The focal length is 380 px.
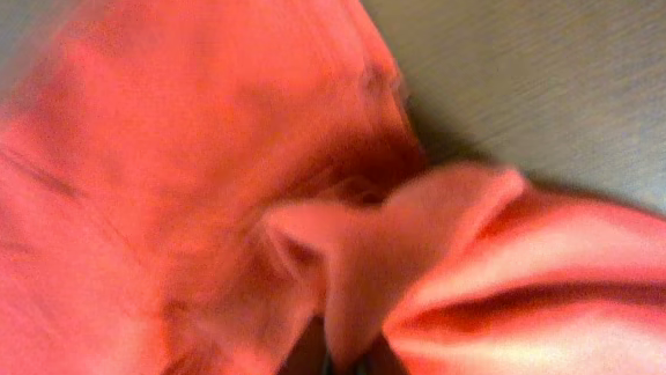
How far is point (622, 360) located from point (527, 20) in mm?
101

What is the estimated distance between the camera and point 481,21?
103 millimetres

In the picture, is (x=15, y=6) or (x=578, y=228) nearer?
(x=578, y=228)

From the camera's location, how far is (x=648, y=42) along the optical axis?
9.1 centimetres

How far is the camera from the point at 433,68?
110 millimetres

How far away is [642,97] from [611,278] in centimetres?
5.0

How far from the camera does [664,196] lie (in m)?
0.10

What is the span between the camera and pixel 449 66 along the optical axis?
0.11m

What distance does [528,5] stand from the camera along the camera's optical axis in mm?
98

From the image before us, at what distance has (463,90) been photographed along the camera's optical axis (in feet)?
0.35

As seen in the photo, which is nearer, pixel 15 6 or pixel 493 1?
pixel 493 1

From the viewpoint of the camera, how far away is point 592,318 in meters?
0.10

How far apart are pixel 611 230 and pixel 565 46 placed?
2.01 inches

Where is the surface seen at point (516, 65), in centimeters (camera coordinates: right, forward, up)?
(5.1, 10.2, 3.4)

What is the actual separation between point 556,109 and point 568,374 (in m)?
0.08

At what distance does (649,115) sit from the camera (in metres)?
0.09

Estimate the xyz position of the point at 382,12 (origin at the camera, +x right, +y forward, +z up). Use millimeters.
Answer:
(15, 111, 52)

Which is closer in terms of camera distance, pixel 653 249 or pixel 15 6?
pixel 653 249

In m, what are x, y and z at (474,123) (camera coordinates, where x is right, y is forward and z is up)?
(0.041, 0.109, 0.019)

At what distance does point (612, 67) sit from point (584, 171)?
28 millimetres
